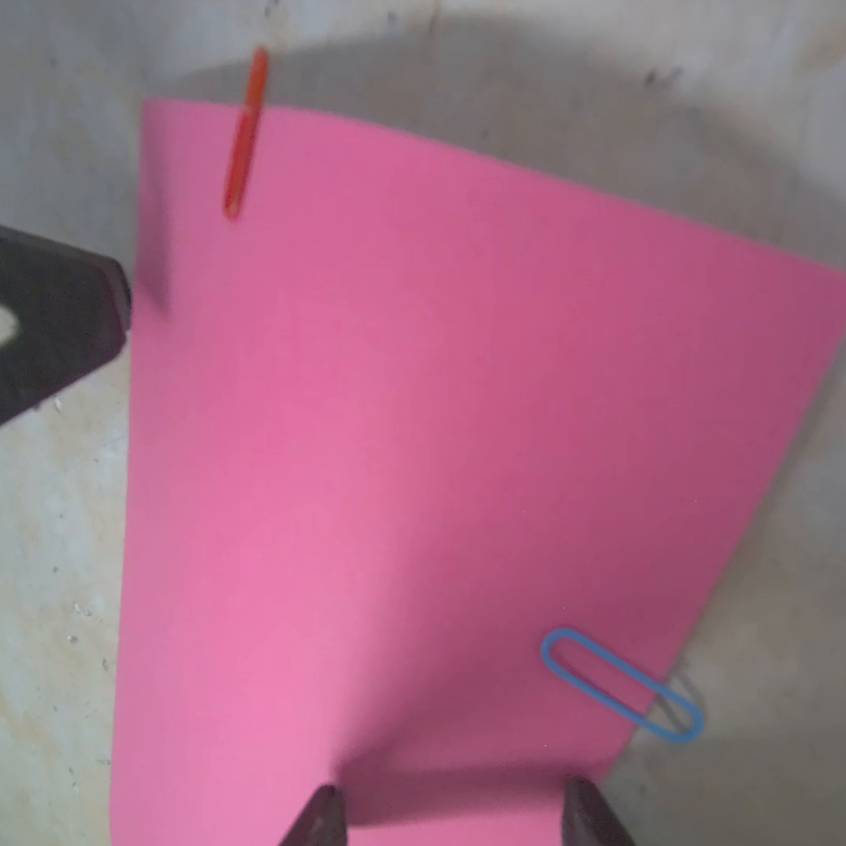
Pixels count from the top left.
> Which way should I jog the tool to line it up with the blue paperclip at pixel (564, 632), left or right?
Right.
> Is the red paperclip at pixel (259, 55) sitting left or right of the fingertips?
Left.
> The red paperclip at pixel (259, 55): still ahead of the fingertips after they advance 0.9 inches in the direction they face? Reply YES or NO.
YES.
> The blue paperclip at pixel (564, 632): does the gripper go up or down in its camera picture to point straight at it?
Up.
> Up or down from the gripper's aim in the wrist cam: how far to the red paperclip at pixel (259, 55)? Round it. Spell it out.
Up four inches.
